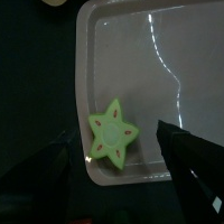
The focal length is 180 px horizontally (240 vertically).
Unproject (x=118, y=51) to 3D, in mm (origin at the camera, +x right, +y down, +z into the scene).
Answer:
(8, -59, 226)

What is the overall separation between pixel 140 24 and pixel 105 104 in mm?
90

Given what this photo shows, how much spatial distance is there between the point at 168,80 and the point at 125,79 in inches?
2.11

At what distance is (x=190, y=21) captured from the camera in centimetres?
22.4

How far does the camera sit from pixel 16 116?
0.773 feet

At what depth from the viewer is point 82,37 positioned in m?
0.22

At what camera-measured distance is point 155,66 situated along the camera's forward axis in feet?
0.73

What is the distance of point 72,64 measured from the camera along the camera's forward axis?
0.767 feet

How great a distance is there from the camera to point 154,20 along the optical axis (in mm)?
226

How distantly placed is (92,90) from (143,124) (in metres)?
0.07

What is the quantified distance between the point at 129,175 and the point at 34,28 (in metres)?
0.20

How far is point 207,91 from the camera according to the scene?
8.65 inches

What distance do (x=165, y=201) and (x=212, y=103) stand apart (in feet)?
0.36

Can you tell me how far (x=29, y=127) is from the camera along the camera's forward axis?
0.23 meters

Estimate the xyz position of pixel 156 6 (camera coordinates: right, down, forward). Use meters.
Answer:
(0.057, -0.102, 0.224)

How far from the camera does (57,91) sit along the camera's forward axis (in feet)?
0.77

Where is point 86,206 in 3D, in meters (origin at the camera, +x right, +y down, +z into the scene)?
(-0.032, 0.090, 0.224)

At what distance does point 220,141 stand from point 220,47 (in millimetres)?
89
